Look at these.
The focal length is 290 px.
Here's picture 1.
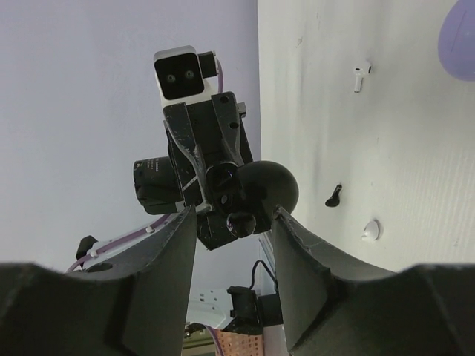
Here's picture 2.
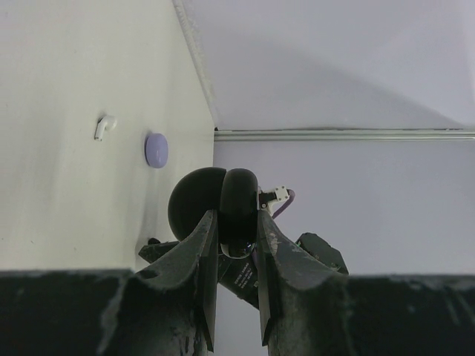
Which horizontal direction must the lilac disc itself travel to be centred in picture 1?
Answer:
left
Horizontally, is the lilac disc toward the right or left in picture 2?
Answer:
left
